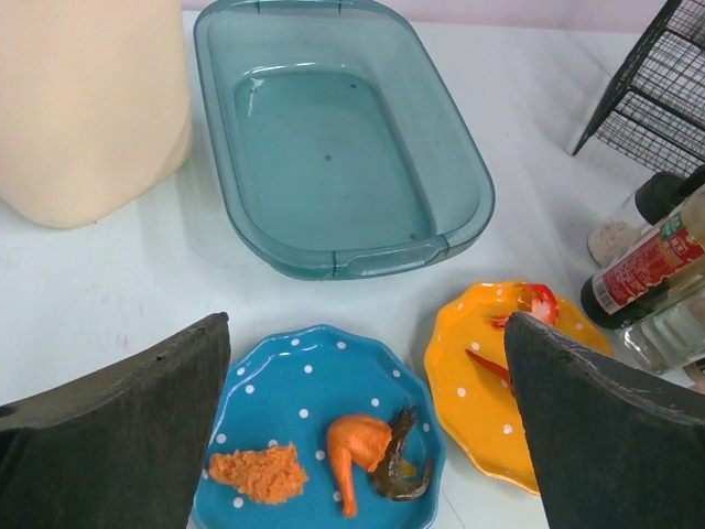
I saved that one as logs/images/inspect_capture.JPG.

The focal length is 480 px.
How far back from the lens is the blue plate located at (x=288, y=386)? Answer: 15.7 in
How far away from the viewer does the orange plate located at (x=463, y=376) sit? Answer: 16.8 in
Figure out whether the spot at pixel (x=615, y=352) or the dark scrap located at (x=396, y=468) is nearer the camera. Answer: the dark scrap located at (x=396, y=468)
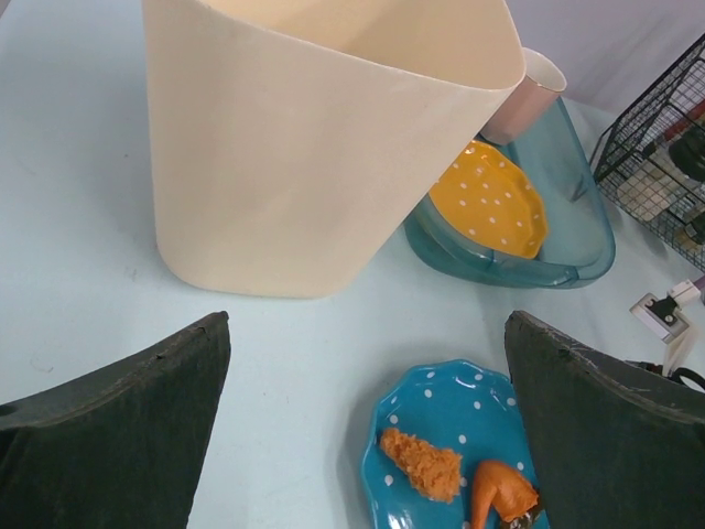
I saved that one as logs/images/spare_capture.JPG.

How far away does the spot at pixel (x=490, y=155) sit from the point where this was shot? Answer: 24.4 in
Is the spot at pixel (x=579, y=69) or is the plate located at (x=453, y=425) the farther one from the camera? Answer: the spot at pixel (x=579, y=69)
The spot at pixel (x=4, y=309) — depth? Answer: 13.9 in
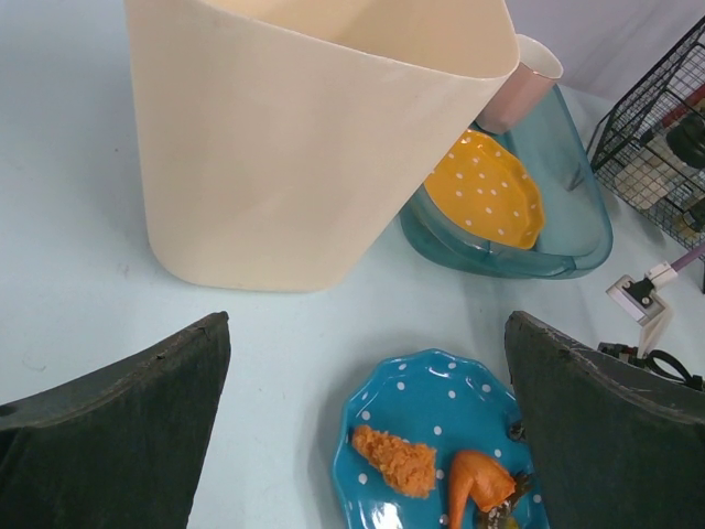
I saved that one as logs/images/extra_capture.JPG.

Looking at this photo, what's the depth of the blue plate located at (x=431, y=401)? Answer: 16.4 in
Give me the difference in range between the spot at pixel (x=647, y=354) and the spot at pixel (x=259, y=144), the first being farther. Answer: 4.2 in
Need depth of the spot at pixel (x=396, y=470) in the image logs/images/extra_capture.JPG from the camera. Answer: 13.8 in
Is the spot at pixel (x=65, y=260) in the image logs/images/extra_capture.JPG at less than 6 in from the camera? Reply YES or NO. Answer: NO
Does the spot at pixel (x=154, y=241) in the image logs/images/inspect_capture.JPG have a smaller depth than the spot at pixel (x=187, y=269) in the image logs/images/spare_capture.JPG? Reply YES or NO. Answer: NO
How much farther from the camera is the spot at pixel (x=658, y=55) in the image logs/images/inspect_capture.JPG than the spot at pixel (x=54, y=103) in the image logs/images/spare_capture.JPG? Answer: 12.9 in
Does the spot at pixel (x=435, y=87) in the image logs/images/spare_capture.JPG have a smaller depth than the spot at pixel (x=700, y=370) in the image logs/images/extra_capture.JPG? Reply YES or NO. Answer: YES
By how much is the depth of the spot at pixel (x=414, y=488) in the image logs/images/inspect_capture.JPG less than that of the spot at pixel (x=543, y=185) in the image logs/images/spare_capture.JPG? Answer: 11.9 in
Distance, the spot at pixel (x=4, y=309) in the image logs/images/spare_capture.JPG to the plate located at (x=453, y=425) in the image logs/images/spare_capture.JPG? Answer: 14.4 in
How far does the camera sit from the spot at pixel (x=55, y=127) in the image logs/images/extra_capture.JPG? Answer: 17.3 in
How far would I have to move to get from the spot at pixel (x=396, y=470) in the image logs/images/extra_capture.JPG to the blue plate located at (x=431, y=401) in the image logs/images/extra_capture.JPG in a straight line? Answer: 3.2 in
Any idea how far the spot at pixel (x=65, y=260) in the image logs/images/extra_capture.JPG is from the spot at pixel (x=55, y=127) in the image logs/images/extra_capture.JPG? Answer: 5.6 in
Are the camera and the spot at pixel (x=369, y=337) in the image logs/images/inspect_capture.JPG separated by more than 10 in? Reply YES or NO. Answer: YES
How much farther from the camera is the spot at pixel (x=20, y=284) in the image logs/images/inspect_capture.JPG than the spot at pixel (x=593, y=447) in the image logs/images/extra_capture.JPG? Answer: 12.8 in
